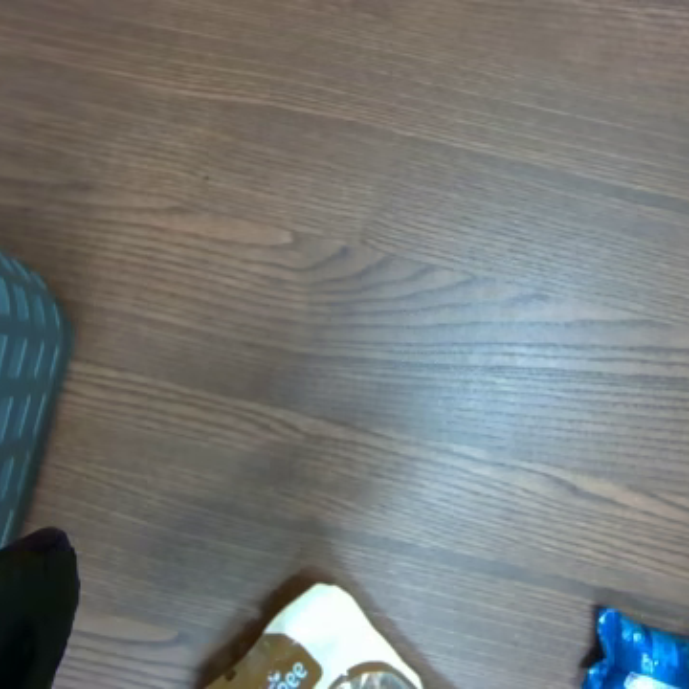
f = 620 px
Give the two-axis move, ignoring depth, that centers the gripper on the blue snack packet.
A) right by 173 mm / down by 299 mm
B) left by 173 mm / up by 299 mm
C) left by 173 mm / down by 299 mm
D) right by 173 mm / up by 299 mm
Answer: A
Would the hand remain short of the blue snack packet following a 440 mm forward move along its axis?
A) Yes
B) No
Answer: B
